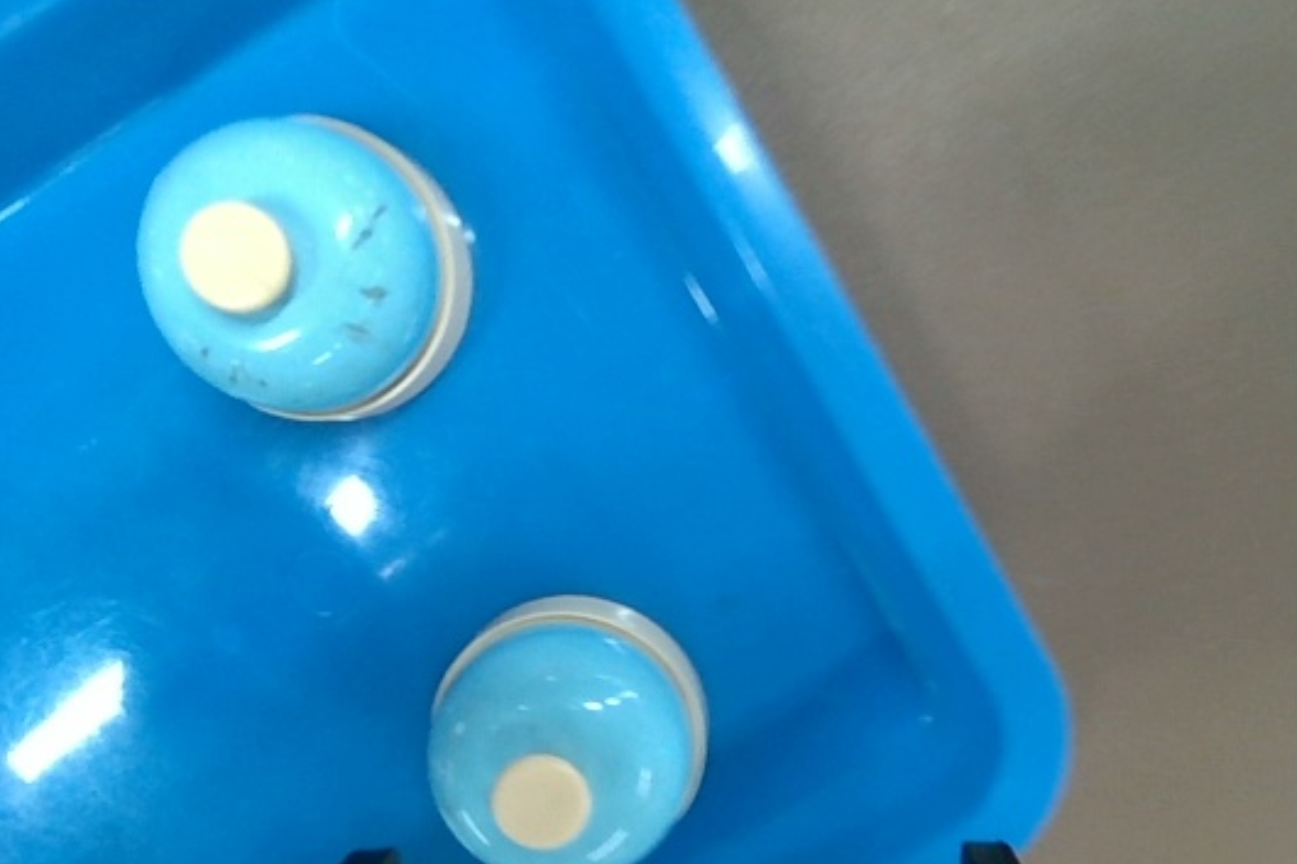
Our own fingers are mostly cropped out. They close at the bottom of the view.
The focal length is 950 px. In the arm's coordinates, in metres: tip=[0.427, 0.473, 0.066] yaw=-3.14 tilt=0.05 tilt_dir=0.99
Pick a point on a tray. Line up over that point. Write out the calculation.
Tray: pixel (204, 588)
Where the gripper would land: (700, 749)
Gap right in the image ≈ -0.119 m
Gap up in the image ≈ 0.035 m
Image right, in the arm's axes = (cos(yaw), sin(yaw)) = (cos(-3.14), sin(-3.14)) = (-1.000, -0.002)
Image up, in the arm's axes = (-sin(yaw), cos(yaw)) = (0.002, -1.000)
Move = gap right × image right + gap up × image up = -0.119 × (-1.000, -0.002) + 0.035 × (0.002, -1.000) = (0.119, -0.035) m
Goal = tip + move = (0.427, 0.473) + (0.119, -0.035) = (0.546, 0.438) m
Length of the move = √(0.119² + (-0.035)²) = 0.124 m
Lined up before the move (within 0.02 m)? 0.124 ≥ 0.02, so no
